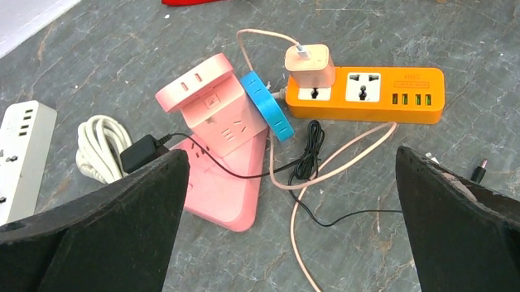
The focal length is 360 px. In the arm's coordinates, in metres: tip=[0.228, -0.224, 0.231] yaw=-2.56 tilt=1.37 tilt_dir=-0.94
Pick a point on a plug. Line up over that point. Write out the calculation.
Plug: pixel (312, 71)
Spot straight below the gripper: (342, 236)
Offset right in the image ≈ -0.012 m
Offset up in the image ≈ 0.138 m
Image right, in the arm's axes = (cos(yaw), sin(yaw)) = (cos(-2.56), sin(-2.56)) = (-0.836, -0.549)
Image up, in the arm's axes = (-sin(yaw), cos(yaw)) = (0.549, -0.836)
Move = offset right × image right + offset up × image up = -0.012 × (-0.836, -0.549) + 0.138 × (0.549, -0.836) = (0.086, -0.109) m
Goal = tip + move = (0.228, -0.224) + (0.086, -0.109) = (0.314, -0.333) m
Length of the move = √(0.086² + (-0.109)²) = 0.139 m
Already lined up (within 0.02 m)? 0.139 ≥ 0.02, so no
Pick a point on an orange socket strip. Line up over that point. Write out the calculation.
Orange socket strip: pixel (376, 93)
Spot straight below the gripper: (342, 236)
Offset right in the image ≈ 0.046 m
Offset up in the image ≈ 0.130 m
Image right, in the arm's axes = (cos(yaw), sin(yaw)) = (cos(-2.56), sin(-2.56)) = (-0.836, -0.549)
Image up, in the arm's axes = (-sin(yaw), cos(yaw)) = (0.549, -0.836)
Move = offset right × image right + offset up × image up = 0.046 × (-0.836, -0.549) + 0.130 × (0.549, -0.836) = (0.033, -0.134) m
Goal = tip + move = (0.228, -0.224) + (0.033, -0.134) = (0.261, -0.358) m
Length of the move = √(0.033² + (-0.134)²) = 0.138 m
Already lined up (within 0.02 m)? 0.138 ≥ 0.02, so no
